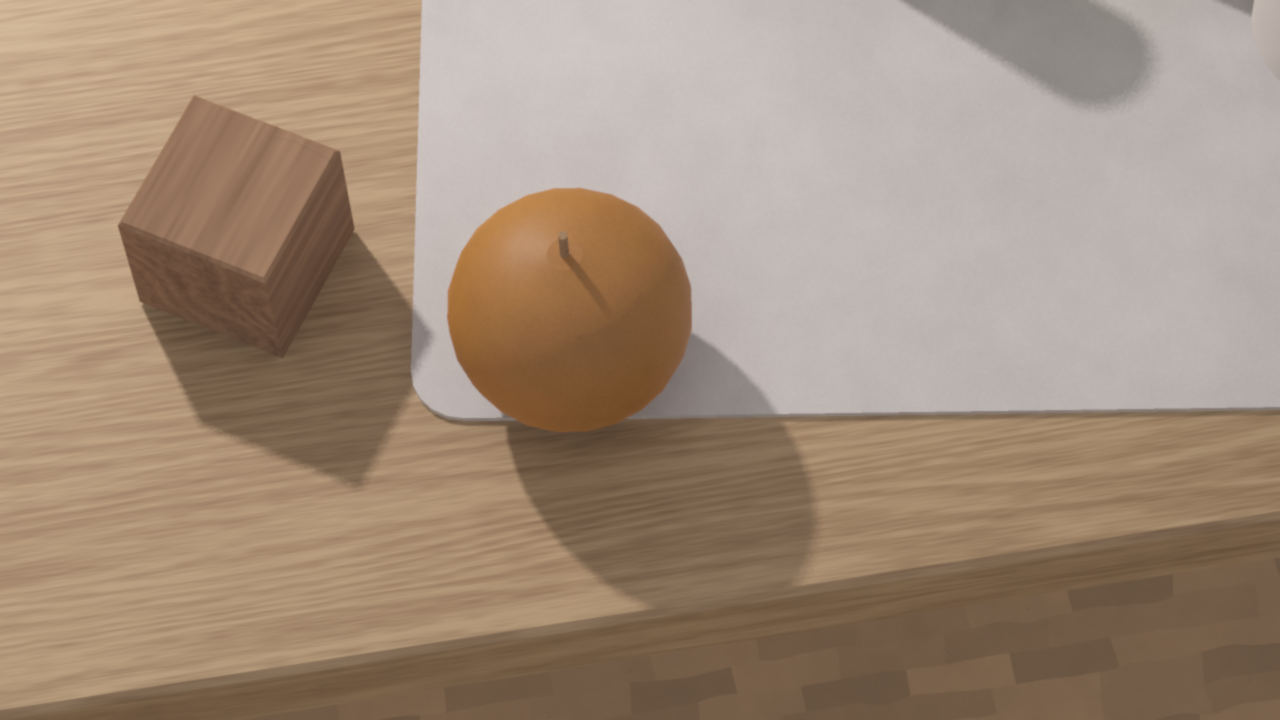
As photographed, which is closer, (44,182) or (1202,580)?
(44,182)

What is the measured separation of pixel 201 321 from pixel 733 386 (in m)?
0.149

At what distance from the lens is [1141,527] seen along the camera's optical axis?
111.6 centimetres

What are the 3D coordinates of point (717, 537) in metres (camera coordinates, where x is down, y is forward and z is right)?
(0.048, 1.119, 0.021)

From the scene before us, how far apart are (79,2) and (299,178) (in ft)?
0.400

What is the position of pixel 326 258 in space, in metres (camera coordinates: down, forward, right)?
(-0.028, 1.152, -0.087)

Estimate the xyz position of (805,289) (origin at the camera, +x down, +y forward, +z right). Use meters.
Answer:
(-0.020, 1.152, 0.046)

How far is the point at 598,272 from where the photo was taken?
1.087 meters

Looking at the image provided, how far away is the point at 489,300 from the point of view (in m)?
1.091

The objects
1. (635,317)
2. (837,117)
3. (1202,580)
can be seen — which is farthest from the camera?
(1202,580)

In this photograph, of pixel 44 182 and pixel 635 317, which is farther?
pixel 44 182

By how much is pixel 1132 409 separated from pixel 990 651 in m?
0.664

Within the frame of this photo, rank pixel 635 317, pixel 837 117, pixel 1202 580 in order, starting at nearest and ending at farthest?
pixel 635 317, pixel 837 117, pixel 1202 580

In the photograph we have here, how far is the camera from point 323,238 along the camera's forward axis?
44.98 inches

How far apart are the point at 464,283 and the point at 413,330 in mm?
54

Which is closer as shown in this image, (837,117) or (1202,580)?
(837,117)

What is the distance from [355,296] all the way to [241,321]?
0.036m

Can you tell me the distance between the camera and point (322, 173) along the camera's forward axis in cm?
112.4

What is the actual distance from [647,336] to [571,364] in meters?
0.022

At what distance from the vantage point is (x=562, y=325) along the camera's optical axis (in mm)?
1084

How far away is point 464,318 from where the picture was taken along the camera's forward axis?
1098 mm

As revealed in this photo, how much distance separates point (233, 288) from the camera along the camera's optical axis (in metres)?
1.121

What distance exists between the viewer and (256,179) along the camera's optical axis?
1124 mm
